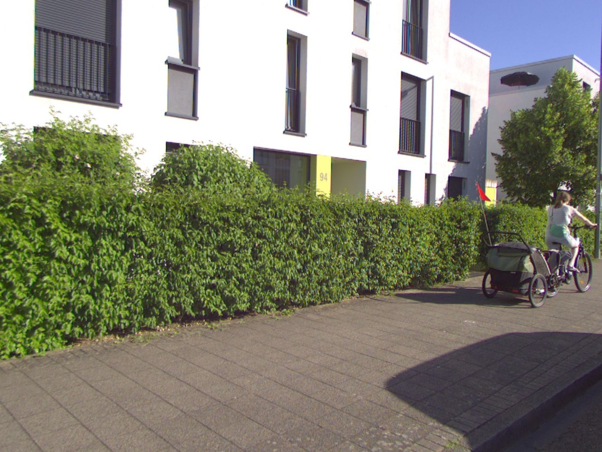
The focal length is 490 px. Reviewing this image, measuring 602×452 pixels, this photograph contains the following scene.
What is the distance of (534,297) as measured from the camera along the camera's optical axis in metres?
7.55

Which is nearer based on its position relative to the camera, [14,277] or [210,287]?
[14,277]

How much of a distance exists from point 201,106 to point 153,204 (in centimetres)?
502

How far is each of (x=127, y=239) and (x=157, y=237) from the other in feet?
1.01

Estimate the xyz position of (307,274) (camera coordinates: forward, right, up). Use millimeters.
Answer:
(6667, 79, -629)

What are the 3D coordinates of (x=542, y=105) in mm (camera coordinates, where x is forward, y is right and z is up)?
(17971, 8566, 4130)

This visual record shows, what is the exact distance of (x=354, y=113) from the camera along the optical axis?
13135 millimetres

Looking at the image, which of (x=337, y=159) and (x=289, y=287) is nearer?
(x=289, y=287)

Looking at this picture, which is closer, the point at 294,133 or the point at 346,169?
the point at 294,133

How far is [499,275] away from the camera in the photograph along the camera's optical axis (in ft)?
25.5

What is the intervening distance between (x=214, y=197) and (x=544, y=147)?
49.4ft

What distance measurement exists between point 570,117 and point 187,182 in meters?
15.7

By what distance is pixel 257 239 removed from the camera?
5.99 m

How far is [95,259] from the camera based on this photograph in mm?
4522

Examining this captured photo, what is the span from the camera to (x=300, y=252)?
6531 millimetres

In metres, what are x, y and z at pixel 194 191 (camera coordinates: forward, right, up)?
(5.63, -1.26, 0.39)

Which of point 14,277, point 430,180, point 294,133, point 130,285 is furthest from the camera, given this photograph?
point 430,180

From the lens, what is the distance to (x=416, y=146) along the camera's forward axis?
51.0 feet

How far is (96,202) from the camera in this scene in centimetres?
449

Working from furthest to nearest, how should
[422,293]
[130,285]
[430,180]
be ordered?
1. [430,180]
2. [422,293]
3. [130,285]

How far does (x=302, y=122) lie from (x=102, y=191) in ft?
24.7

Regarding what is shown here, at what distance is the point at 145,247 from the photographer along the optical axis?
16.2 feet

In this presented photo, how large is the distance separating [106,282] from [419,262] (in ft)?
19.0
